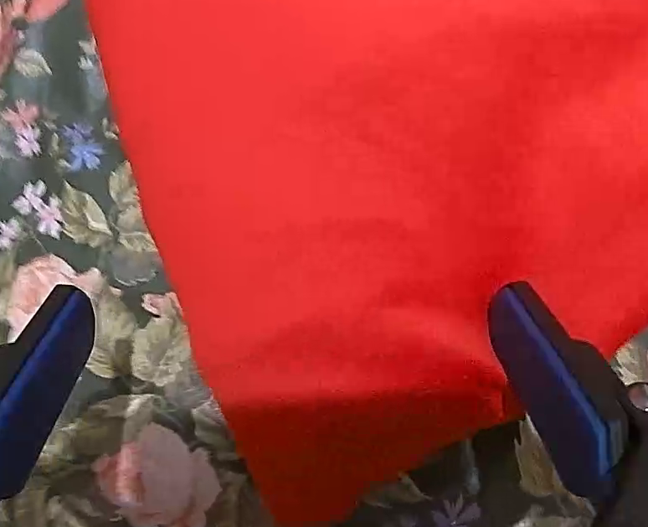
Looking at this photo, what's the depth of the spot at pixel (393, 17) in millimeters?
146
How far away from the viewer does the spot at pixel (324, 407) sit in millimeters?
119
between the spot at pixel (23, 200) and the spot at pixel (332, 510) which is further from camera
spot at pixel (23, 200)
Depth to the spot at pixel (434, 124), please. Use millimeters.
138
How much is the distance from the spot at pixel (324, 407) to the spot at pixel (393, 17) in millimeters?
115
